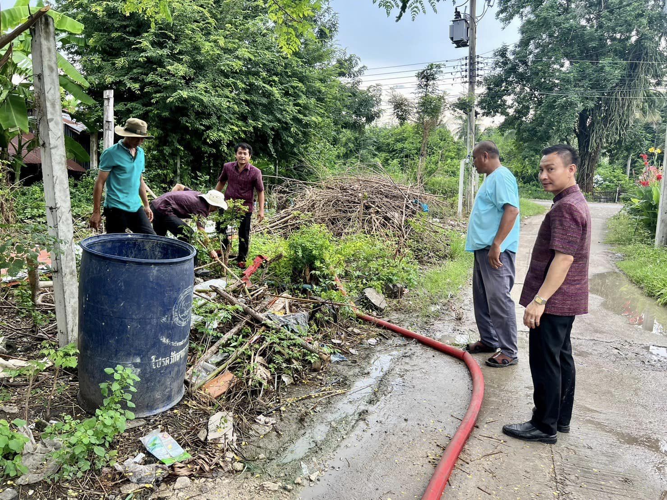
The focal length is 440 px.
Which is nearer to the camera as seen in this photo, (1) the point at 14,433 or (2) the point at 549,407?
(1) the point at 14,433

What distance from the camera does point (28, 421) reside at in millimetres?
2633

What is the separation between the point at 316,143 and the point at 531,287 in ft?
50.9

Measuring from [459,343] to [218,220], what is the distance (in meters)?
3.12

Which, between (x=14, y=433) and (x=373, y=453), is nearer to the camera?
(x=14, y=433)

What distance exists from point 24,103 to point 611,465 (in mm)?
5076

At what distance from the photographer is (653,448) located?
9.24 ft

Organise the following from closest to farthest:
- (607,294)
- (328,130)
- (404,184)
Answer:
(607,294) < (404,184) < (328,130)

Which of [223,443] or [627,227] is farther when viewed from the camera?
[627,227]

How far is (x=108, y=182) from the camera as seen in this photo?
4430mm

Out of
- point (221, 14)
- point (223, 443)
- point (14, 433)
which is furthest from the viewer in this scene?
point (221, 14)

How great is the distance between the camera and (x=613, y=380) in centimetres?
382

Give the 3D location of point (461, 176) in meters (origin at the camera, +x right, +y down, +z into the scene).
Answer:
(3.93, -2.27, 13.34)

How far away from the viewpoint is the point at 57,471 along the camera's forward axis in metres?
2.29

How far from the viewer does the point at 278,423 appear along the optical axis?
9.95 ft

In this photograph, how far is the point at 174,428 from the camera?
2.77 m

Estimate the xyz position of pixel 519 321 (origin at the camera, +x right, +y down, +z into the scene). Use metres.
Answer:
(2.31, 0.89, 5.42)

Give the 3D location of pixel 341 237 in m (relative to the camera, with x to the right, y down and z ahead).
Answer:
(0.16, -0.25, 8.61)

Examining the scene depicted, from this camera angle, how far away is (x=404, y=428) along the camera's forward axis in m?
3.02

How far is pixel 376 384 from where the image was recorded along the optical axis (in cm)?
368

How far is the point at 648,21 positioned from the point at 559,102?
6.86 meters

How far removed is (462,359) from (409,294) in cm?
209

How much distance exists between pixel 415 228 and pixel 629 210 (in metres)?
7.31
